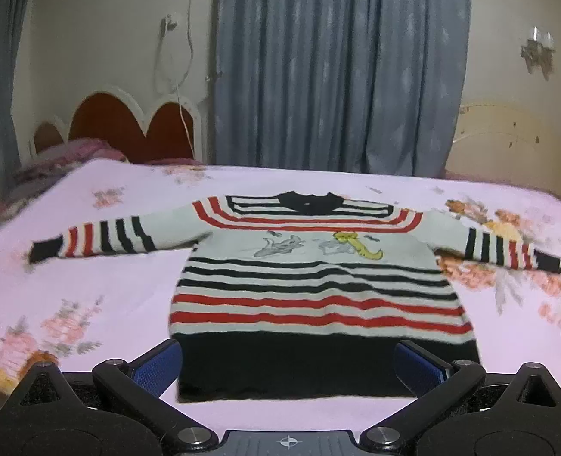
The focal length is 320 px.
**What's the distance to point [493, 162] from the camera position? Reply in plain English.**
Somewhere near 2.02 m.

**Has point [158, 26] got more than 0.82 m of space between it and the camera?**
yes

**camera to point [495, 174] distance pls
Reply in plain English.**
Somewhere near 2.05 m.

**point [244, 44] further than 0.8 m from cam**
yes

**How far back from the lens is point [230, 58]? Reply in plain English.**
Somewhere near 1.81 m.

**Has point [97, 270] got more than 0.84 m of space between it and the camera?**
no

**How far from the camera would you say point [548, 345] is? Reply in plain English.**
Close to 0.37 m.

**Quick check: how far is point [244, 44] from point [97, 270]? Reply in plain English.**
Somewhere around 1.72 m.

